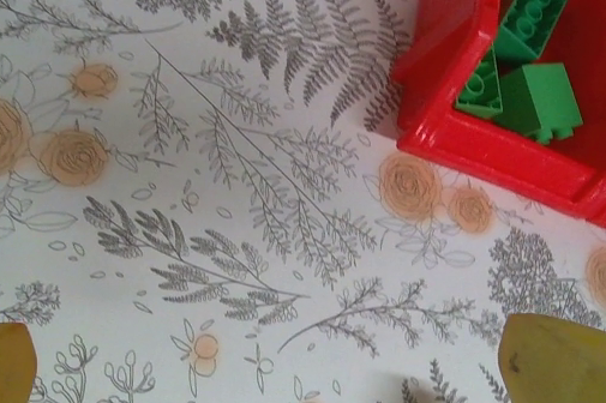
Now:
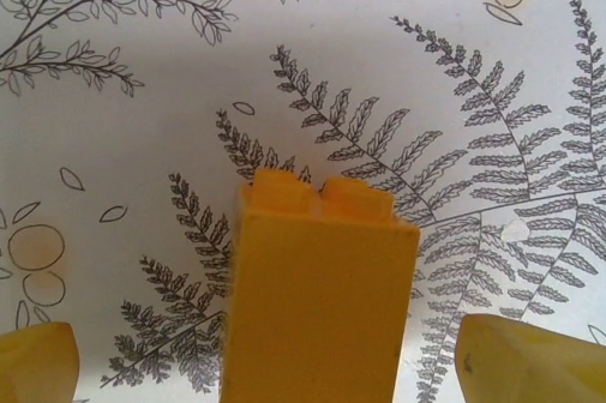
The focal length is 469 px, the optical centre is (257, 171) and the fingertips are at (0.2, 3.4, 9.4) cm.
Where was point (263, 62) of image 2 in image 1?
[427, 364]
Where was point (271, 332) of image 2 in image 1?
out of view
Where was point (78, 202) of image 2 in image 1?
[335, 399]
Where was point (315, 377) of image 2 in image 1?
out of view
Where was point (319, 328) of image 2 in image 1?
out of view
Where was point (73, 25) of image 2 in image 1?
[360, 318]
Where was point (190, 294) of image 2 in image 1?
out of view
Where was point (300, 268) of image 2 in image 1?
out of view
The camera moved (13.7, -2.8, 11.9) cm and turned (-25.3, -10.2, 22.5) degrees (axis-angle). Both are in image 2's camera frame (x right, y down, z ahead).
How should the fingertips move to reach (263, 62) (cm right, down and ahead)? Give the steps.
In image 1: (427, 364)
Lens distortion: small
With the camera's turn undone = (427, 364) rotated by (25.3, 10.2, -22.5) degrees = (542, 60)
Parallax in x = 542 − 263 = 279 px
Pixels from centre = 542 − 257 = 285 px
Depth = (focal length × move right − pixels from centre × move ahead) / parallax = (469 × 13.7 − 285 × 11.9) / 279 = (6425.3 − 3391.5) / 279 = 3033.8 / 279 = 10.9 cm
Right of the camera = (x − centre x) × depth / focal length = (263 − 257) × 10.9 / 469 = 0.1 cm
Down from the camera = (y − centre y) × depth / focal length = (62 − 171) × 10.9 / 469 = -2.5 cm
Offset = (right, down, depth) − fingertips = (0.1, -2.5, 10.9) − (0.2, 3.4, 9.4) = (-0.1, -5.9, 1.5) cm
Would closing now pinch that exact spot? no
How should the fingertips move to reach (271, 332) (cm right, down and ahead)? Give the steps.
In image 1: out of view, so can't triangulate
Estimated depth ≈ 8.9 cm
Right of the camera = (x − centre x) × depth / focal length = (271 − 257) × 8.9 / 469 = 0.3 cm
Down from the camera = (y − centre y) × depth / focal length = (332 − 171) × 8.9 / 469 = 3.1 cm
Offset = (right, down, depth) − fingertips = (0.3, 3.1, 8.9) − (0.2, 3.4, 9.4) = (0.1, -0.3, -0.5) cm
Would closing now pinch that exact spot? yes
